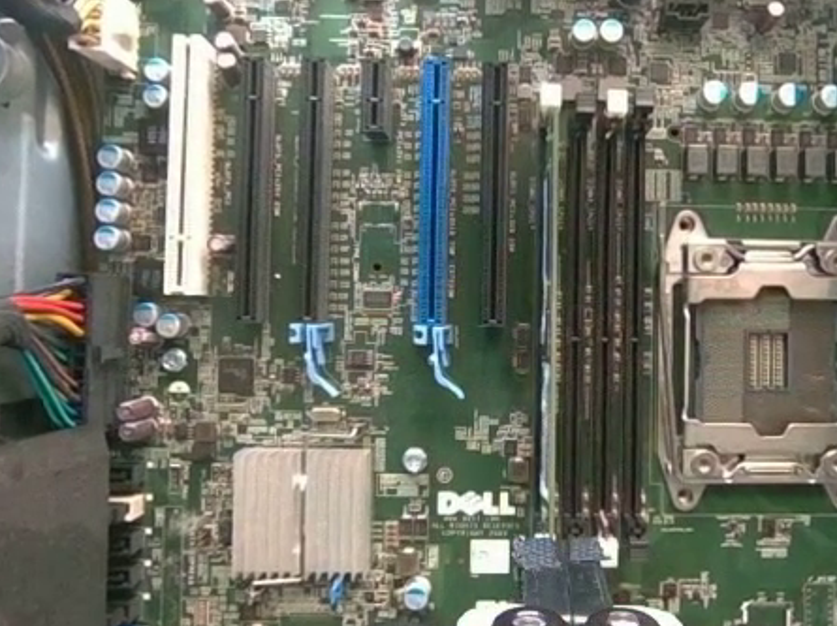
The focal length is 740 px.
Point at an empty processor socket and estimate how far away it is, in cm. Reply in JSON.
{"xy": [768, 365], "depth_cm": 25.9}
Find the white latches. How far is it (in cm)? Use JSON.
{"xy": [617, 100], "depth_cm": 24.3}
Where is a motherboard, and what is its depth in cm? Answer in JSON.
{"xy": [394, 485], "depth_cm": 25.6}
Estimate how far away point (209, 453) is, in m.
0.254
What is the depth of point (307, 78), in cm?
25.0
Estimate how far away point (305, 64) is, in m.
0.252
